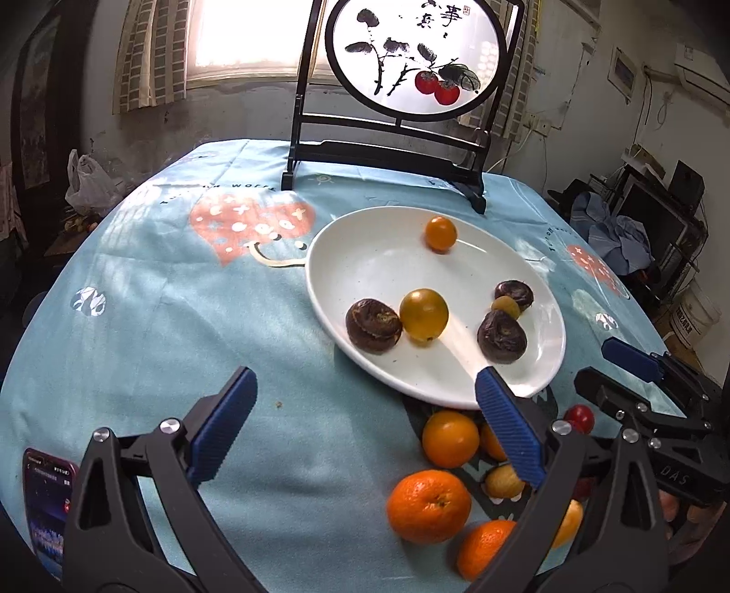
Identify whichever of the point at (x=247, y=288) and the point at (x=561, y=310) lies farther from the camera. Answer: The point at (x=561, y=310).
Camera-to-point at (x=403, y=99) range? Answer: About 15 inches.
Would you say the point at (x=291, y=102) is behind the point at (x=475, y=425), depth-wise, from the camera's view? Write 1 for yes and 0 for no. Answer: 1
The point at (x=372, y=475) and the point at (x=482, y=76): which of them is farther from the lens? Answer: The point at (x=482, y=76).
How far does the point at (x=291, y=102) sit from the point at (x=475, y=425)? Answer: About 44 inches.
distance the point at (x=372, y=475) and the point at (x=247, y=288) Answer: About 7 inches.
